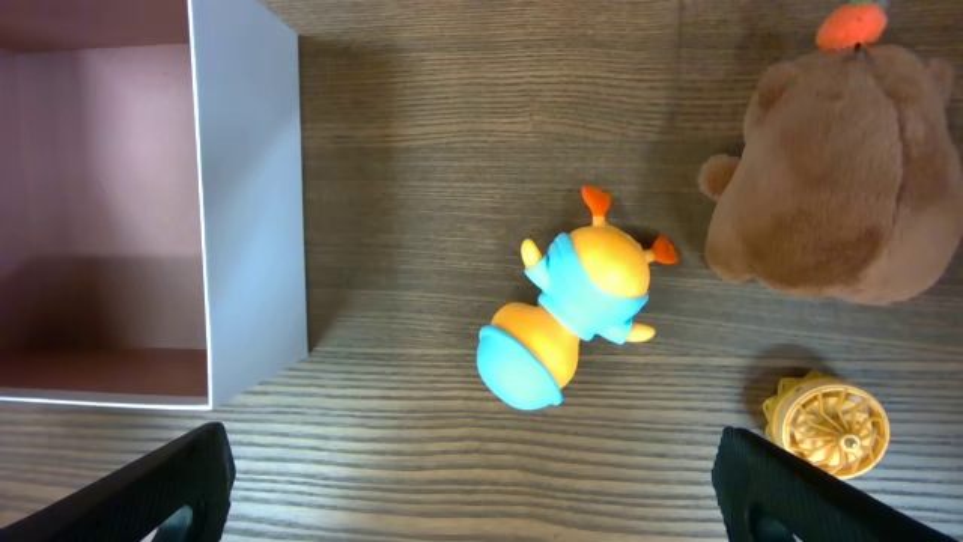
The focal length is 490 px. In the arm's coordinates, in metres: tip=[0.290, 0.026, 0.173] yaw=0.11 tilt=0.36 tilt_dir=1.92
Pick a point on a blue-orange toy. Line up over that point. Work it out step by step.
Blue-orange toy: at (590, 277)
Spot straight below the gripper: (505, 315)
Offset right in the picture ~ 0.040 m
Offset up in the picture ~ 0.021 m
Picture right, in the arm's axes = (cos(yaw), sin(yaw)) = (cos(0.11), sin(0.11)) = (0.994, 0.110)
Picture up, in the arm's axes = (-sin(yaw), cos(yaw)) = (-0.110, 0.994)
Move = offset right * picture right + offset up * picture up = 0.040 * (0.994, 0.110) + 0.021 * (-0.110, 0.994) = (0.037, 0.025) m
Target = tip + move = (0.290, 0.026) + (0.037, 0.025) = (0.327, 0.051) m
Length of the move = sqrt(0.037**2 + 0.025**2) = 0.045 m
Lined up before the move (within 0.02 m)? 0.045 >= 0.02, so no
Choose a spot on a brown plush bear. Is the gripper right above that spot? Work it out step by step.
Brown plush bear: at (837, 225)
Spot straight below the gripper: (505, 315)
Offset right in the picture ~ 0.127 m
Offset up in the picture ~ 0.045 m
Picture right, in the arm's axes = (cos(yaw), sin(yaw)) = (cos(0.11), sin(0.11)) = (0.994, 0.110)
Picture up, in the arm's axes = (-sin(yaw), cos(yaw)) = (-0.110, 0.994)
Move = offset right * picture right + offset up * picture up = 0.127 * (0.994, 0.110) + 0.045 * (-0.110, 0.994) = (0.121, 0.059) m
Target = tip + move = (0.290, 0.026) + (0.121, 0.059) = (0.411, 0.085) m
Length of the move = sqrt(0.121**2 + 0.059**2) = 0.135 m
Lined up (within 0.02 m)? 0.135 >= 0.02, so no
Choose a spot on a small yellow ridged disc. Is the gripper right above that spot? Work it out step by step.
Small yellow ridged disc: at (828, 419)
Spot straight below the gripper: (505, 315)
Offset right in the picture ~ 0.161 m
Offset up in the picture ~ -0.050 m
Picture right, in the arm's axes = (cos(yaw), sin(yaw)) = (cos(0.11), sin(0.11)) = (0.994, 0.110)
Picture up, in the arm's axes = (-sin(yaw), cos(yaw)) = (-0.110, 0.994)
Move = offset right * picture right + offset up * picture up = 0.161 * (0.994, 0.110) + (-0.050) * (-0.110, 0.994) = (0.166, -0.032) m
Target = tip + move = (0.290, 0.026) + (0.166, -0.032) = (0.456, -0.006) m
Length of the move = sqrt(0.166**2 + (-0.032)**2) = 0.169 m
Lined up (within 0.02 m)? 0.169 >= 0.02, so no
